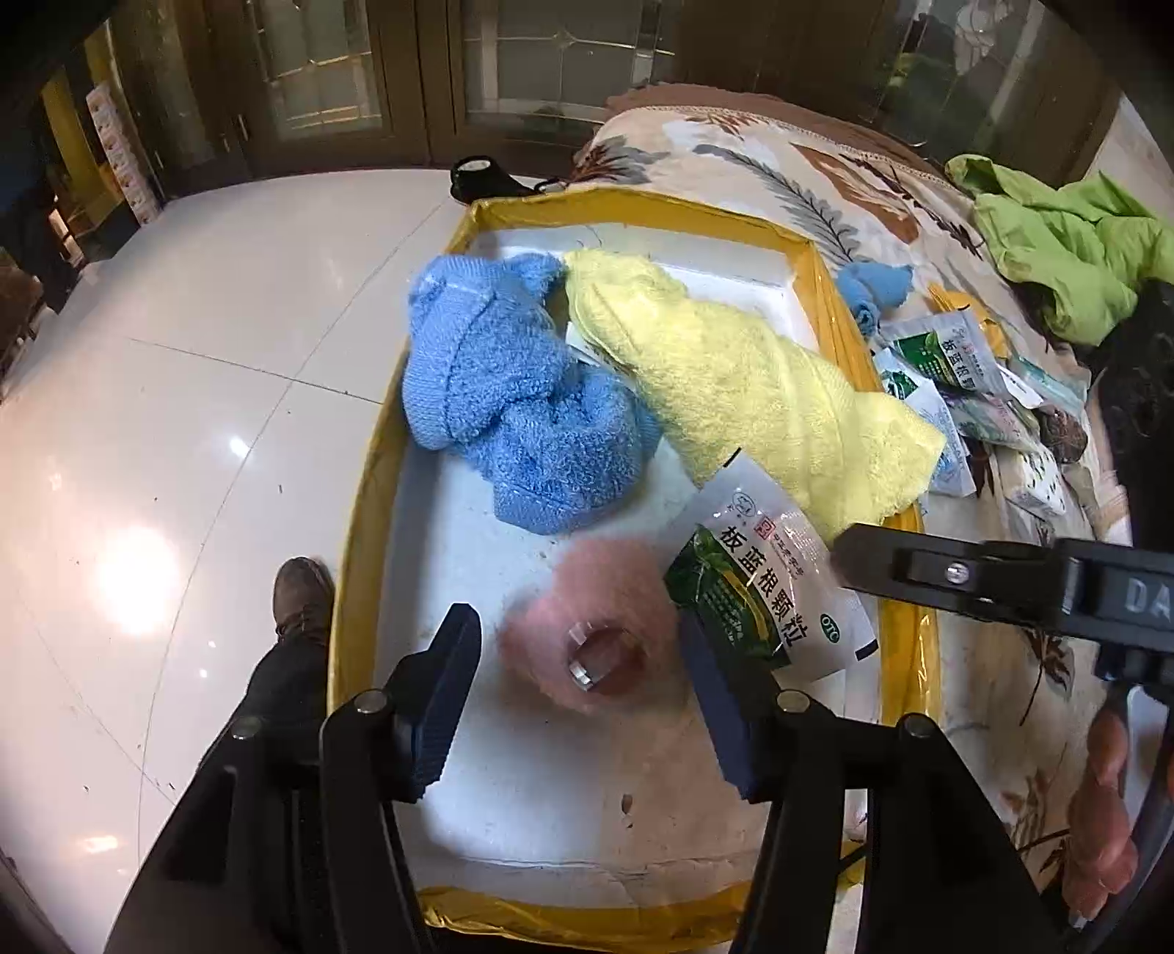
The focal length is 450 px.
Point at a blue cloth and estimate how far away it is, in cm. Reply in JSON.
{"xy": [552, 428], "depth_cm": 12.9}
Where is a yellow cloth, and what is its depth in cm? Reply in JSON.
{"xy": [723, 385], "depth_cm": 13.5}
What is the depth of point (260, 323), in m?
0.727
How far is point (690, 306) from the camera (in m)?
0.143
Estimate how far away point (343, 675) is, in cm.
10.3
